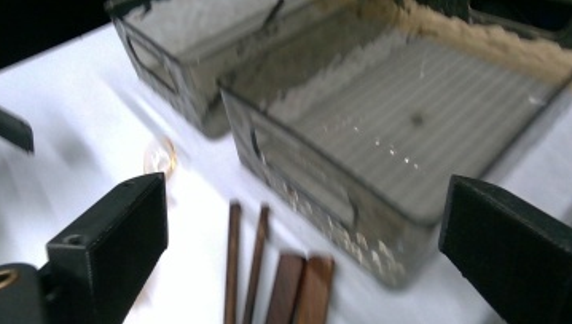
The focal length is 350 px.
[request] Tell me the distance from the viewpoint to the spot at <485, 173>.
[reply] 15.2 cm from the camera.
[request] Tell me the distance from the camera to the spot at <281, 267>.
[reply] 20.1 cm or so.
[request] Please give distance of the spot at <172, 208> from the spot at <281, 267>.
[reply] My estimate is 9.6 cm.
